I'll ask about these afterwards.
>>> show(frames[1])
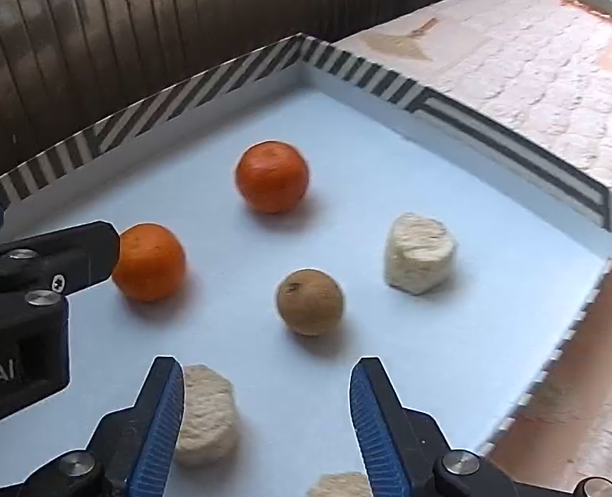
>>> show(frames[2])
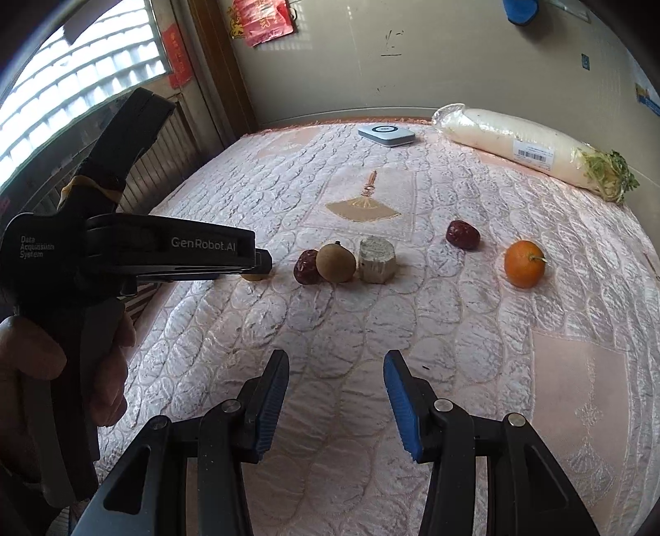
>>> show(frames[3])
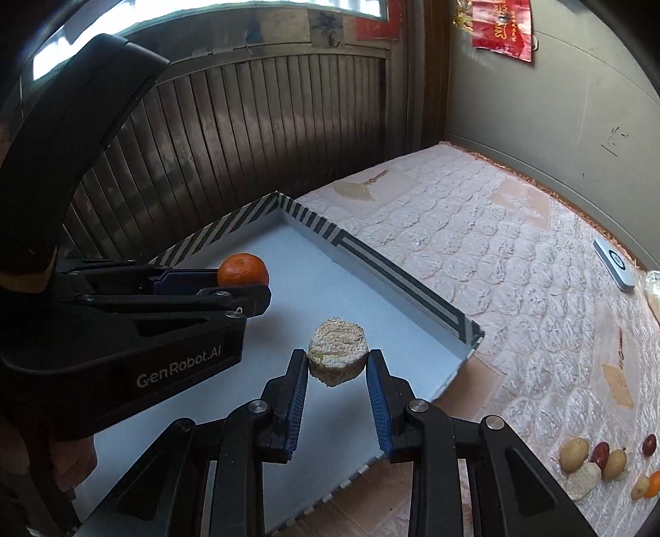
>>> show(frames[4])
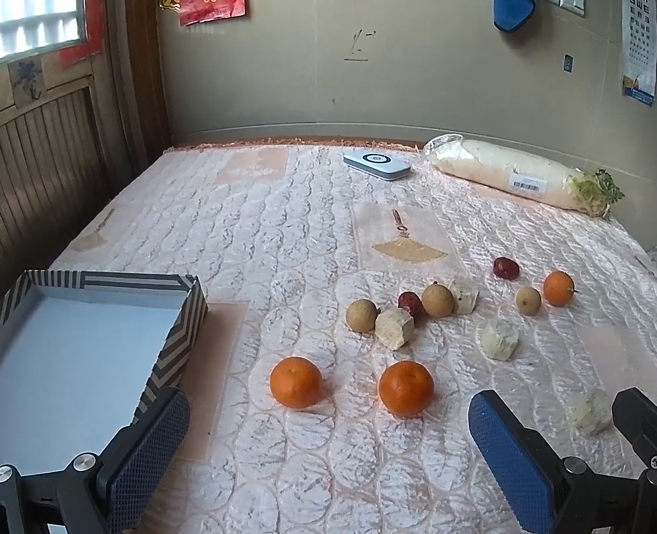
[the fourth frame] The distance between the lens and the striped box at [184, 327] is 8.5 inches.
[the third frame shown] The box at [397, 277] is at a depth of 6.5 inches.
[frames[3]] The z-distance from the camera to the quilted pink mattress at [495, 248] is 8.8 inches.
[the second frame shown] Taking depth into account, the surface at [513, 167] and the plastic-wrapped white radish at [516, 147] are 1.2 inches apart.
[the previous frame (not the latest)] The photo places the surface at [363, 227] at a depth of 9.9 inches.
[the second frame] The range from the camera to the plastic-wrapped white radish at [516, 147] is 8.9 inches.
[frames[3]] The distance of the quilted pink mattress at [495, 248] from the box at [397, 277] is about 5.7 inches.
